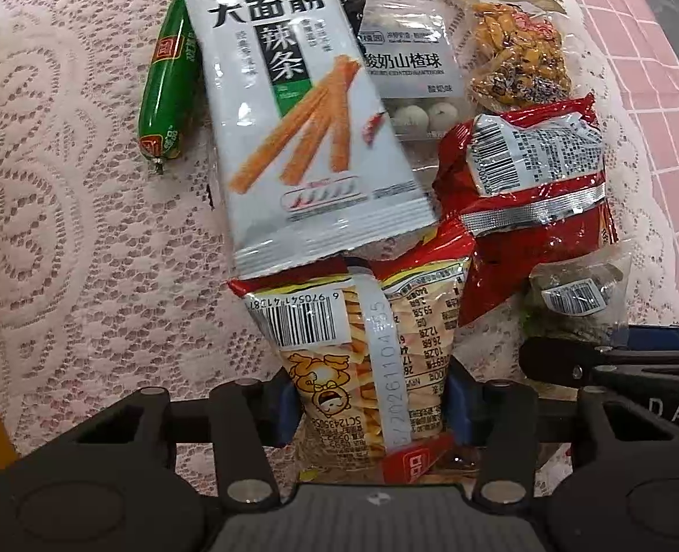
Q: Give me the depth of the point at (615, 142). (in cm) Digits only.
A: 23.2
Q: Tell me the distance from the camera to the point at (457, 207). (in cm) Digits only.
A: 17.1
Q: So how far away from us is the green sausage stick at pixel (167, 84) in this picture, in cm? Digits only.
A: 15.3
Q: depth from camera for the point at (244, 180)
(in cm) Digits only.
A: 13.0
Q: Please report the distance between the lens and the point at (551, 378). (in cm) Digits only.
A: 15.8
